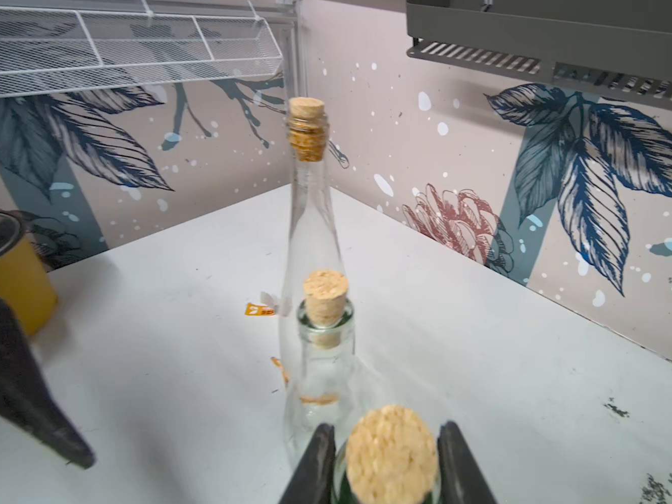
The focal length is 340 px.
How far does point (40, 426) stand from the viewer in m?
0.177

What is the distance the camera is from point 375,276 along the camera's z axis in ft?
1.979

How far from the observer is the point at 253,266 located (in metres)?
0.632

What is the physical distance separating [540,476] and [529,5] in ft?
1.754

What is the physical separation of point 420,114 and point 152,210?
0.577 meters

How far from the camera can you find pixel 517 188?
1.834 feet

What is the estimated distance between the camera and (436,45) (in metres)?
0.432

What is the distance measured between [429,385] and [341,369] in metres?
0.286

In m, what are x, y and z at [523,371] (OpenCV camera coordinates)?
(0.261, 0.155, 0.441)

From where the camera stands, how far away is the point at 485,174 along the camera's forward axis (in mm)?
594

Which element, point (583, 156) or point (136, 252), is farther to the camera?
point (136, 252)

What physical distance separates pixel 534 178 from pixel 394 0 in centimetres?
39.0

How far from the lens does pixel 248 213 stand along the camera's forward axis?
0.773 metres

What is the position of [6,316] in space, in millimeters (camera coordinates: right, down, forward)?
(-151, 28, 185)

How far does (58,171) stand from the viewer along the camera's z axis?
643mm

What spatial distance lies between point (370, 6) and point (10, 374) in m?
0.707

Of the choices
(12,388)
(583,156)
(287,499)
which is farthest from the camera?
(583,156)

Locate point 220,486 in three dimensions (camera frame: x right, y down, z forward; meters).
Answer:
(-0.111, 0.218, 0.363)

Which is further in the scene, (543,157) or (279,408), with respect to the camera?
(543,157)

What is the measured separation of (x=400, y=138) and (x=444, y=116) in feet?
0.367

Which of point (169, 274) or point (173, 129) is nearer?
point (169, 274)

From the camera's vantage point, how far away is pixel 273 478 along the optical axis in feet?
1.194

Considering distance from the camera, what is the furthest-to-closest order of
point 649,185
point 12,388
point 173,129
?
point 173,129 > point 649,185 > point 12,388
